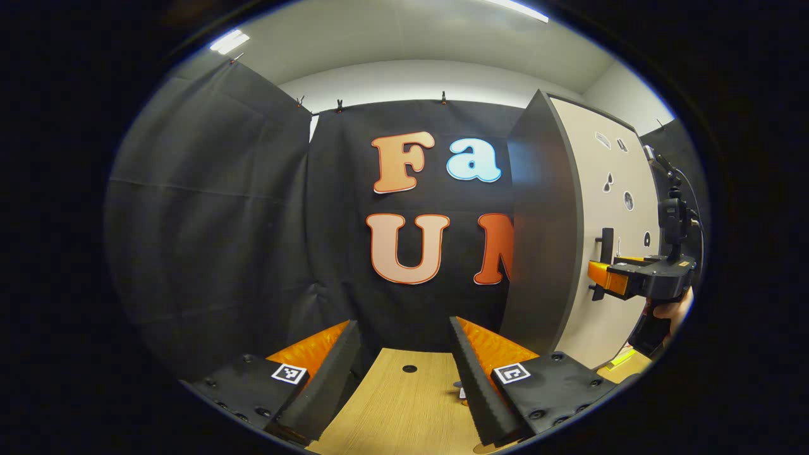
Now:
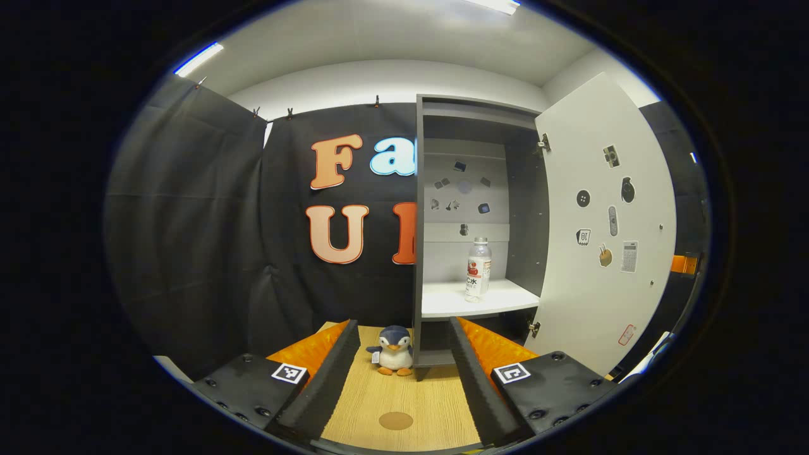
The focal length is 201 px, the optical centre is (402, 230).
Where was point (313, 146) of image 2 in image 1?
[374, 143]
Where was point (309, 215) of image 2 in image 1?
[371, 225]
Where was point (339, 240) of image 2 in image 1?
[410, 256]
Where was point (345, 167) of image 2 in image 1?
[416, 168]
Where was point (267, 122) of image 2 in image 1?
[311, 115]
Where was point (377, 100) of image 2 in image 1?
[443, 96]
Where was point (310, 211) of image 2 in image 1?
[372, 220]
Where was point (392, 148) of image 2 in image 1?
[470, 149]
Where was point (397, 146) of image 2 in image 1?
[476, 148]
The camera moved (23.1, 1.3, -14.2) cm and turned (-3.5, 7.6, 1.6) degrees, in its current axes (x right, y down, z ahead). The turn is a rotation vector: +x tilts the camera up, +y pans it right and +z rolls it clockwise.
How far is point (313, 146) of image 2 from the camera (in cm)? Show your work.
In image 1: (374, 143)
Lens distortion: too large to triangulate
Depth by eye ~ 95.2 cm
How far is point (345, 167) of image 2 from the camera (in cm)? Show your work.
In image 1: (416, 168)
Lens distortion: too large to triangulate
Depth by eye ~ 94.2 cm
